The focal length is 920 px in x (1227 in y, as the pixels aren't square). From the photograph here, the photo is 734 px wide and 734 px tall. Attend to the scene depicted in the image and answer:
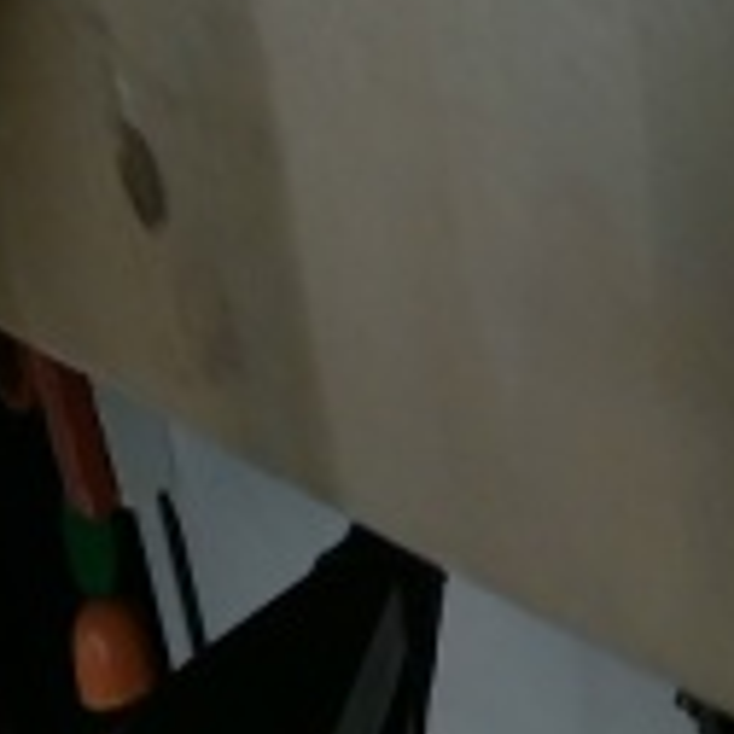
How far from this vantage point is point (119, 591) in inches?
19.77

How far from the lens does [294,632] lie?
0.099 meters

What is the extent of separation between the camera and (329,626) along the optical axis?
0.100 meters

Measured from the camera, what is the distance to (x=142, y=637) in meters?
0.503

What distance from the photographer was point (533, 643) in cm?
26.3

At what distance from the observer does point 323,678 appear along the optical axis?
9.0 cm

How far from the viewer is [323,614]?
102mm
